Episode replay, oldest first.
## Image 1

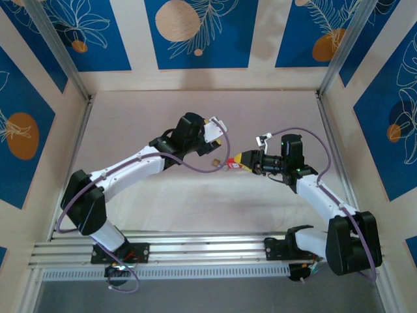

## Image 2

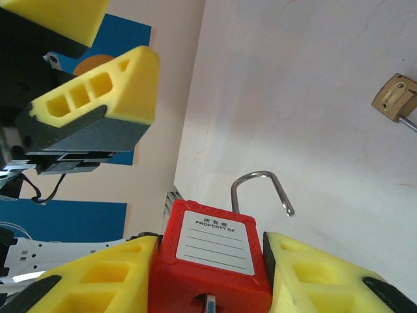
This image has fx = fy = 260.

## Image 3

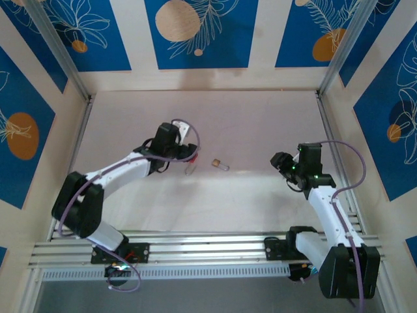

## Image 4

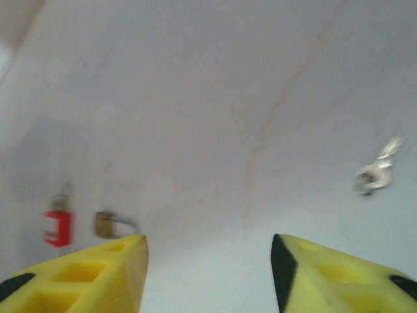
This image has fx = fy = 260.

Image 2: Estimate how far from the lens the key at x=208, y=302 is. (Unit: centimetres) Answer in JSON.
{"value_cm": 7.6}
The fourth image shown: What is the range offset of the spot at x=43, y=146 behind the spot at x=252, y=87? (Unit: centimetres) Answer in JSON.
{"value_cm": 22.1}
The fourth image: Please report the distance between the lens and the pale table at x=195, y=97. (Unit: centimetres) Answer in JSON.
{"value_cm": 24.4}
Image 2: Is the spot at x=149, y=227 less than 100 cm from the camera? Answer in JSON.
{"value": true}
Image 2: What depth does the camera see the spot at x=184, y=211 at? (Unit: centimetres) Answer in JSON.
{"value_cm": 10.2}
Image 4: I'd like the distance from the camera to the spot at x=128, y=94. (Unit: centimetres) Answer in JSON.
{"value_cm": 30.4}
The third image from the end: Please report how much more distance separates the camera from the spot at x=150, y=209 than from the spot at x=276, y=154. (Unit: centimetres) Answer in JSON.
{"value_cm": 49.5}
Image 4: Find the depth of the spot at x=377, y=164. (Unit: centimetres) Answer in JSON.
{"value_cm": 15.8}
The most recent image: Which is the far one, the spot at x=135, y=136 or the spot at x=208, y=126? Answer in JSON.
{"value": "spot at x=135, y=136"}
